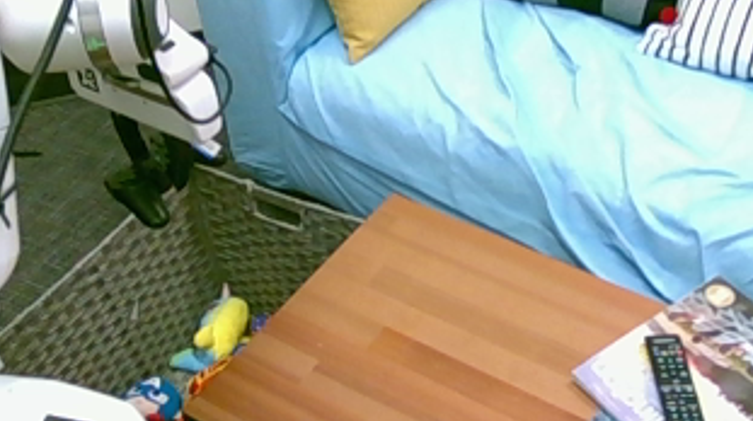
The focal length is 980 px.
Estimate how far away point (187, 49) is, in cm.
105.0
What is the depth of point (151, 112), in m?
1.101
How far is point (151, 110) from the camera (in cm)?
109.8
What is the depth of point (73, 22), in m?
0.905
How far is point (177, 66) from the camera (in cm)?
103.4
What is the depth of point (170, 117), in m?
1.088
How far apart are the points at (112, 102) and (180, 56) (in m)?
0.137
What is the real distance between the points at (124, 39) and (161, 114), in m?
0.179
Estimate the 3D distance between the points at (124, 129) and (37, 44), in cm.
26.2
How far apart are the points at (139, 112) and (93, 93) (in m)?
0.070
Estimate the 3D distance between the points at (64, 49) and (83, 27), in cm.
2.8
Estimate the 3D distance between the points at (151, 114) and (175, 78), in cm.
8.9
